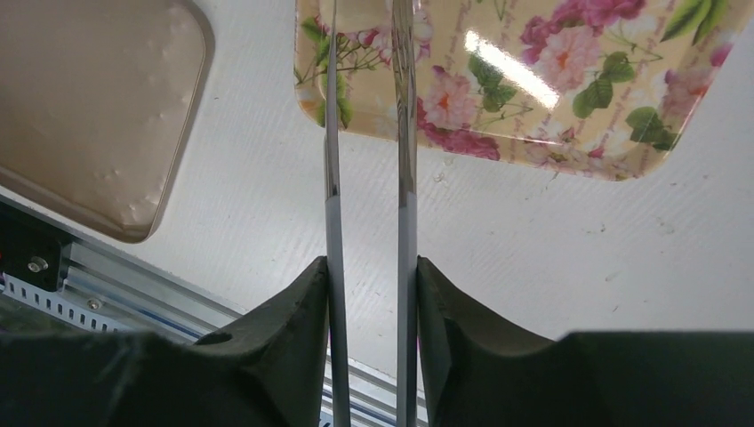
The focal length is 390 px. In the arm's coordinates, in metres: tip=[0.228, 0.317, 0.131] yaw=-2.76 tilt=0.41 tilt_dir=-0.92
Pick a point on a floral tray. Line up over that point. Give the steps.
Floral tray: at (564, 84)
Where the gripper would land: (395, 163)
Error right in the image ≈ 0.093 m
Error up in the image ≈ 0.051 m
Image right, in the arm's axes = (cos(yaw), sin(yaw)) = (cos(-2.76), sin(-2.76)) = (-0.928, -0.372)
Image up, in the arm's axes = (-sin(yaw), cos(yaw)) = (0.372, -0.928)
Move = error right × image right + error up × image up = 0.093 × (-0.928, -0.372) + 0.051 × (0.372, -0.928) = (-0.067, -0.082) m
New position = tip + move = (0.228, 0.317) + (-0.067, -0.082) = (0.161, 0.235) m
Distance to move = √((-0.067)² + (-0.082)²) = 0.106 m
Lined up to begin with (within 0.02 m)? 0.106 ≥ 0.02, so no
